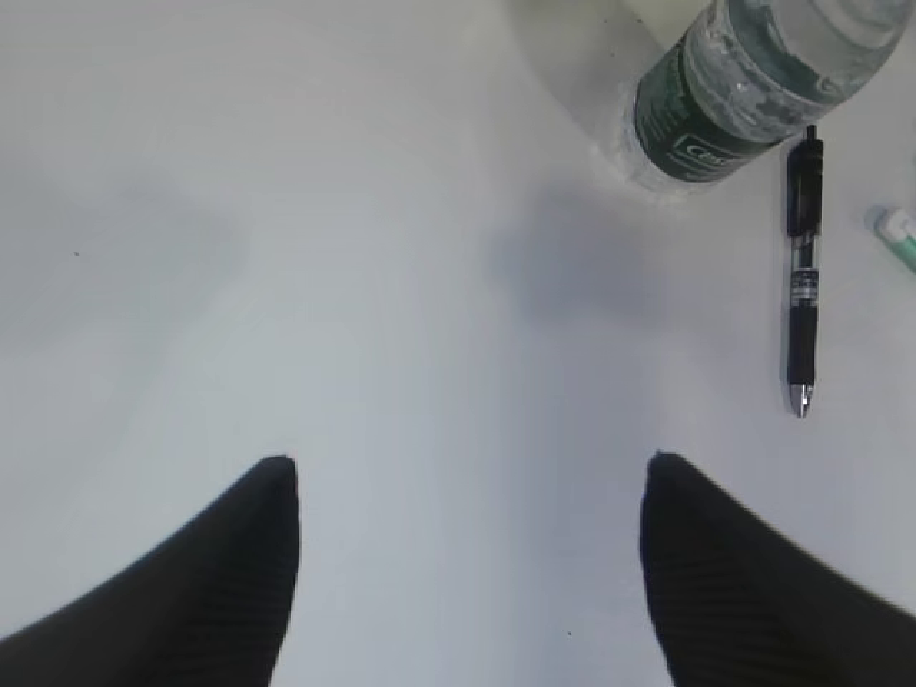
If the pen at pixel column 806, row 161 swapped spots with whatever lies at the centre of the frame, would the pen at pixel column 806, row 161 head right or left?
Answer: Left.
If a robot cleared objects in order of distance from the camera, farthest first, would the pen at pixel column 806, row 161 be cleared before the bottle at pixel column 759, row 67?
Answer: Yes.
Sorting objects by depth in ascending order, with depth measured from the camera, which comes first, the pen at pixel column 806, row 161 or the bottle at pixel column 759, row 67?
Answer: The bottle.
